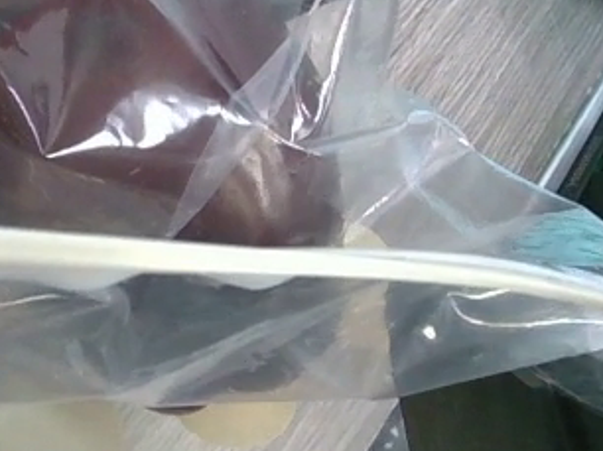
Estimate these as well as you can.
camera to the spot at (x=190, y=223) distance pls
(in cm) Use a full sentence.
Along the camera's viewing axis, the spot at (x=190, y=223) is 9.0cm out.
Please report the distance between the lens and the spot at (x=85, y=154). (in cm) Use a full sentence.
The z-distance from the camera to the spot at (x=85, y=154) is 8.6cm.
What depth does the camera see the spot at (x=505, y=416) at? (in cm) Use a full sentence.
From the viewpoint of this photo, the spot at (x=505, y=416) is 9.7cm away.
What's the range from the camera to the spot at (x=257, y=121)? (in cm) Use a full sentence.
Relative to the camera, the spot at (x=257, y=121) sits at a depth of 9.6cm.
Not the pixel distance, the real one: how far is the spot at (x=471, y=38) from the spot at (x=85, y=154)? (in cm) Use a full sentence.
In the real scene, the spot at (x=471, y=38) and the spot at (x=85, y=154) are separated by 23.8cm, point to point.
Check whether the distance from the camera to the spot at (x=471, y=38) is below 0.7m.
yes
